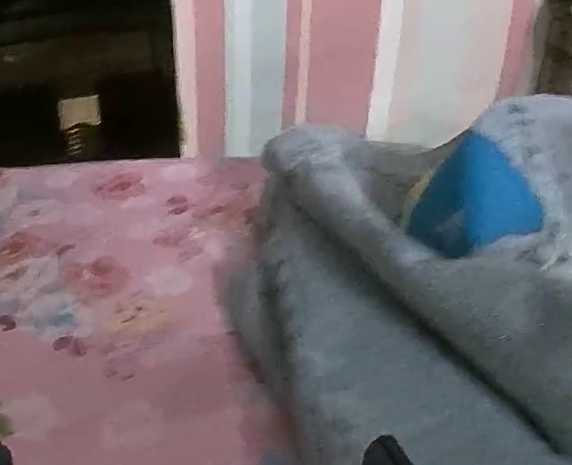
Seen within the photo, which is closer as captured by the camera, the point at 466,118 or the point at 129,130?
the point at 129,130

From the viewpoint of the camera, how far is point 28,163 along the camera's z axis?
532 millimetres

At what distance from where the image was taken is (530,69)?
882 millimetres

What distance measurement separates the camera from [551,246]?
0.18m

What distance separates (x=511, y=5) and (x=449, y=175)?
0.78m

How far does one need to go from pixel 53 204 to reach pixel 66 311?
109 mm

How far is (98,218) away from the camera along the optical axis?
12.78 inches

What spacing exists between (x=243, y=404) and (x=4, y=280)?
155mm

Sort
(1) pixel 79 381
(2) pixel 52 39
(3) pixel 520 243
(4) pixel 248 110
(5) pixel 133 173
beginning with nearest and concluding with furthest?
1. (3) pixel 520 243
2. (1) pixel 79 381
3. (5) pixel 133 173
4. (2) pixel 52 39
5. (4) pixel 248 110

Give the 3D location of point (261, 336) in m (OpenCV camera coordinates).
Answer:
(-0.011, 0.049, 0.254)

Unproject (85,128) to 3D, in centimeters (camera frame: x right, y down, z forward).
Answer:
(-20.2, -11.2, 52.5)

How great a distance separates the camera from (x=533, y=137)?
20.4 cm

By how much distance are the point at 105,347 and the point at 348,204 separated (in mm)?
129

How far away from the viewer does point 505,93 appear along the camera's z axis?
0.91 m

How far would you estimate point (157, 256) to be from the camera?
0.30 metres

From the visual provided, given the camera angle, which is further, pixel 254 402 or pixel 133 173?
pixel 133 173

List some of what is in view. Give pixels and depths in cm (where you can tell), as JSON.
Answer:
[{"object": "pink floral bedspread", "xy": [27, 358], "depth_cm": 22.7}, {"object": "grey garment", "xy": [489, 342]}]

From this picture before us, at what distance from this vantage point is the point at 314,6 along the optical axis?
76.8cm
